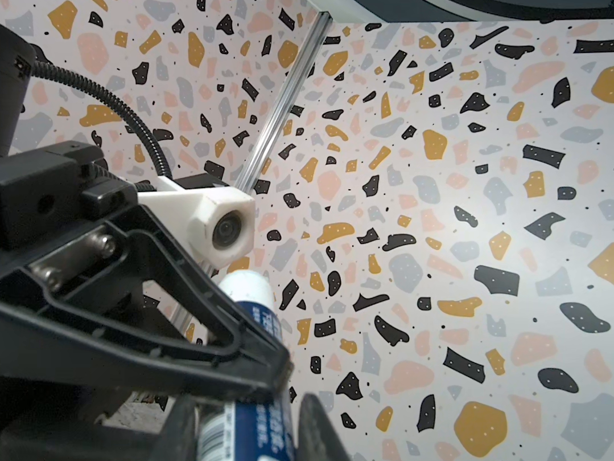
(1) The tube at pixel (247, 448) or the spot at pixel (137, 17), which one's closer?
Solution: The tube at pixel (247, 448).
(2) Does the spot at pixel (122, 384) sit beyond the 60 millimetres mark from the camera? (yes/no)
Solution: Yes.
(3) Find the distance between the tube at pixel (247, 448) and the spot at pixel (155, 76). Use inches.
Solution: 29.6 inches.
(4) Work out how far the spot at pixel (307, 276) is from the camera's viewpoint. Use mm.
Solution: 776 millimetres.
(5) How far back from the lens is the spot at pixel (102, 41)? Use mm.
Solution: 607 millimetres.
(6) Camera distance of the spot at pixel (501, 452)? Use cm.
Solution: 55.6 centimetres.
